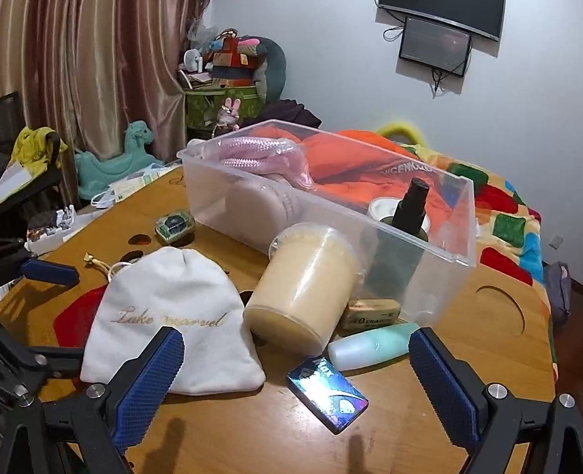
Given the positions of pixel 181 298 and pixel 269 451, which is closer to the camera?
pixel 269 451

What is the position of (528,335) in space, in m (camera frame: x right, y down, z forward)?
(0.237, 0.094, 0.197)

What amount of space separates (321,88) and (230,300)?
6.240ft

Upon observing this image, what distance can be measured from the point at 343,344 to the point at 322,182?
0.234 m

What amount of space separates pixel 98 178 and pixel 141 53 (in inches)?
33.97

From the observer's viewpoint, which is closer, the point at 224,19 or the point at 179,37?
the point at 179,37

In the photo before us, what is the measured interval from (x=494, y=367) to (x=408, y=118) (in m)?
1.739

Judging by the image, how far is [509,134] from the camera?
1.264 metres

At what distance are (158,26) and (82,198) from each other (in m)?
1.216

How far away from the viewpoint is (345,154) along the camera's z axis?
0.323 metres

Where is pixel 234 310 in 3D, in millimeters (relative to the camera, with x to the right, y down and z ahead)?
(-36, 46, 172)

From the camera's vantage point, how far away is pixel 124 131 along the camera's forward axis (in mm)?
1620

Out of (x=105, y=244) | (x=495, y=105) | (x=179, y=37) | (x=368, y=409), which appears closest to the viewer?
(x=368, y=409)

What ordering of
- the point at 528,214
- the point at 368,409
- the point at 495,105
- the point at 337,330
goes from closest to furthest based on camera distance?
the point at 368,409 < the point at 337,330 < the point at 528,214 < the point at 495,105

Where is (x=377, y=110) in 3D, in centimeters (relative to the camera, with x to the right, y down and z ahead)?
(54.6, -82.1, 164.5)

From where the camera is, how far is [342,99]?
1.719 metres

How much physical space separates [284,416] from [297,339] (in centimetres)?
4.9

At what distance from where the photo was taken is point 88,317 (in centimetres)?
16.9

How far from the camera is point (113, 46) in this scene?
1.199 meters

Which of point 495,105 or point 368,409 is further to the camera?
point 495,105

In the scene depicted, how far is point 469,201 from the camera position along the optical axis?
0.215 metres

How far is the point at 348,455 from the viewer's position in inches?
4.90

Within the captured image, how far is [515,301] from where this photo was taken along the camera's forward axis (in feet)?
0.769
